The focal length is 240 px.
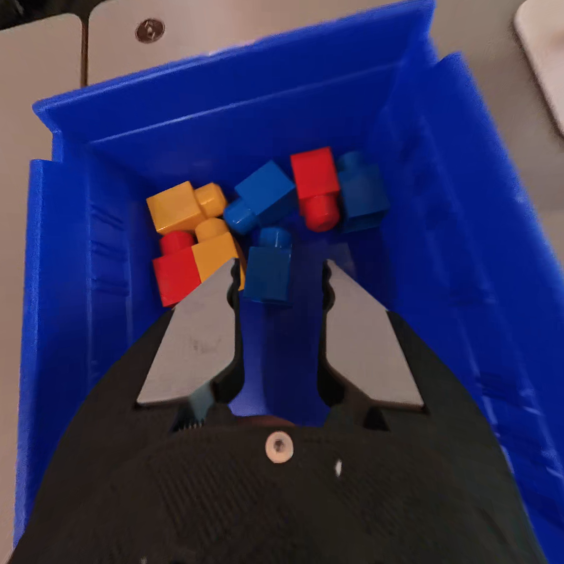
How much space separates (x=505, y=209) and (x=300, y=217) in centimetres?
13.7

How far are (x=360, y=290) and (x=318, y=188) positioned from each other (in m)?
0.10

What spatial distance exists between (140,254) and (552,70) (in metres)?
0.38

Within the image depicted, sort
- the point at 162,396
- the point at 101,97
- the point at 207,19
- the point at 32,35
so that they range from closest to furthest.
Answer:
the point at 162,396
the point at 101,97
the point at 207,19
the point at 32,35

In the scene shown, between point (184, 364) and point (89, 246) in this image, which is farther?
point (89, 246)

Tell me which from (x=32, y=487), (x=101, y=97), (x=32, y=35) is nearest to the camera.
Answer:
(x=32, y=487)

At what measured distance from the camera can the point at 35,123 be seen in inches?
10.12

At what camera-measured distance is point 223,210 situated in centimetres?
19.4

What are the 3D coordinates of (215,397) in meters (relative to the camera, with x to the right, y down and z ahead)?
(-0.019, 0.033, 0.069)

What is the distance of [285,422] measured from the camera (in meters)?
0.15

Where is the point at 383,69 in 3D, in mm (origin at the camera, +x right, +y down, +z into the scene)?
(59, -124, 138)

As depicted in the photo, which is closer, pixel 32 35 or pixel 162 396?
pixel 162 396

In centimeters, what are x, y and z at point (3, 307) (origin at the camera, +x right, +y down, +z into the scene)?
(-26.1, 2.4, 22.2)

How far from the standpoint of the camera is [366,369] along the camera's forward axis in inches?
2.76

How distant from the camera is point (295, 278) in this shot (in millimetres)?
198

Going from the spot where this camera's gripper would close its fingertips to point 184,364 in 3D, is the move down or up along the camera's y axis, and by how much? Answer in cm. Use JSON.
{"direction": "down", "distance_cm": 3.9}

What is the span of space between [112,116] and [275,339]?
0.18 m

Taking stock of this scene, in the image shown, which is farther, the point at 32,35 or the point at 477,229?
the point at 32,35

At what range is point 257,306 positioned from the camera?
198mm

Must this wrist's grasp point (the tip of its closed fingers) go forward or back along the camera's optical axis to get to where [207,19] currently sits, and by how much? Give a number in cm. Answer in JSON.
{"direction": "forward", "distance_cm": 11.0}

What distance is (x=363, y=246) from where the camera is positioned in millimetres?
197

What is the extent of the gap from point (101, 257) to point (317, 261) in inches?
5.88

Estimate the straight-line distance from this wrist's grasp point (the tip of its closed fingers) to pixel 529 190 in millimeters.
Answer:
214

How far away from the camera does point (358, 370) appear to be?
70mm

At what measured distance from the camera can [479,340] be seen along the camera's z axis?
12.0cm

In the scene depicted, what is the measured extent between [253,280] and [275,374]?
79mm

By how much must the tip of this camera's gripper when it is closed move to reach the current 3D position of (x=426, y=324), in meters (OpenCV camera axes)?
(0.098, 0.043, 0.007)
